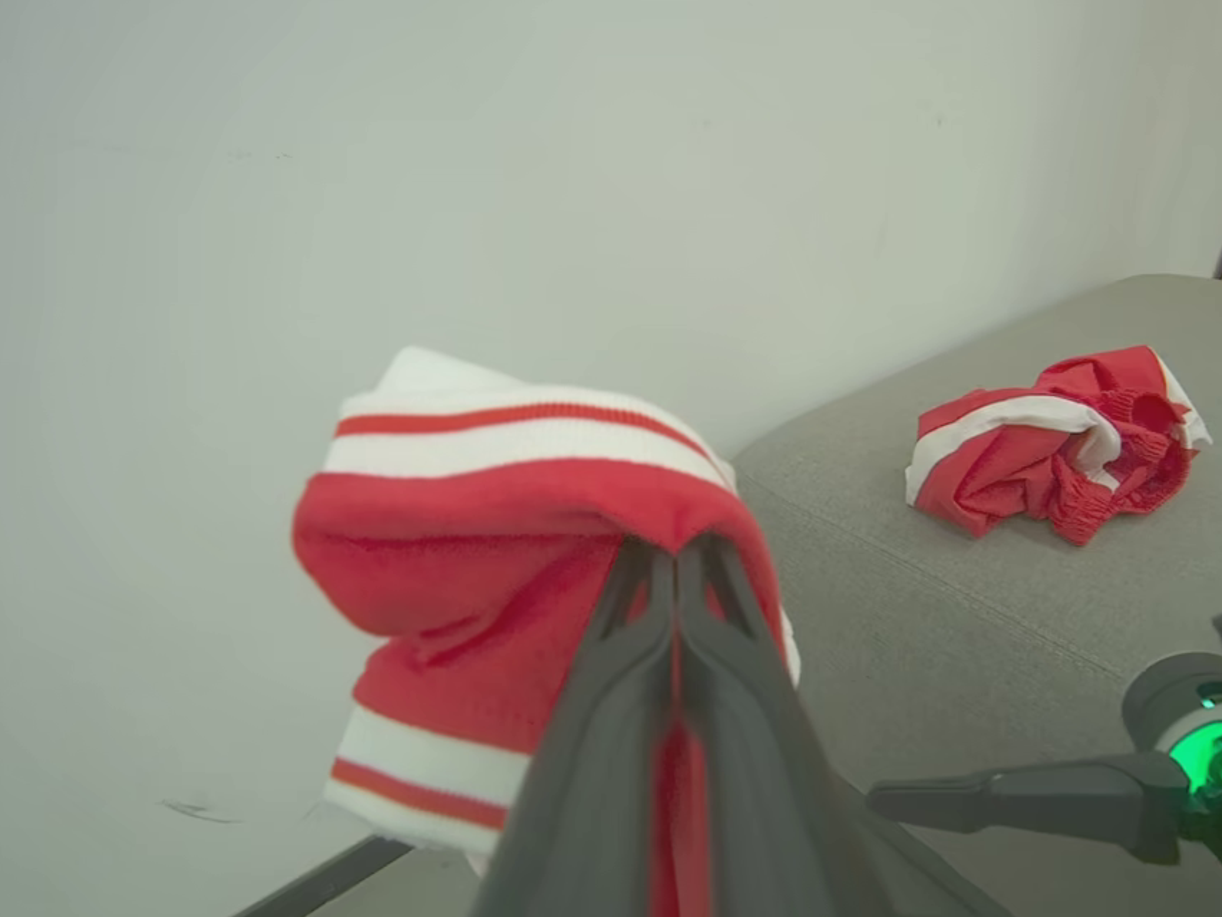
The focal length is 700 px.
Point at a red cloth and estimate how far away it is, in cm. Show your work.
Position in the image: (1066, 451)
Edges: (912, 506), (1195, 411)
Span in pixels = sqrt((1195 - 912)^2 + (506 - 411)^2) = 299 px
Real span ≈ 21.0 cm
Depth = focal length * real span / span in pixels = 700 * 21.0 / 299 = 49.2 cm
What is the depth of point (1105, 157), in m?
1.029
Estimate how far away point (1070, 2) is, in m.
0.809
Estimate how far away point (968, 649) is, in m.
0.469
